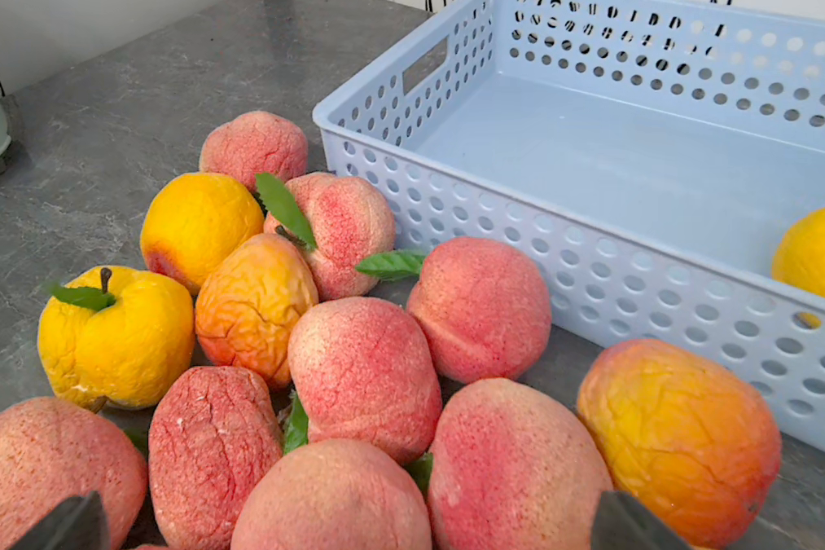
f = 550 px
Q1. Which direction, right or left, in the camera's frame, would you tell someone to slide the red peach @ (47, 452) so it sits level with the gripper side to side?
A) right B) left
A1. A

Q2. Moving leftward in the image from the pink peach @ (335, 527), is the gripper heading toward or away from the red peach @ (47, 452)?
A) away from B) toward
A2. B

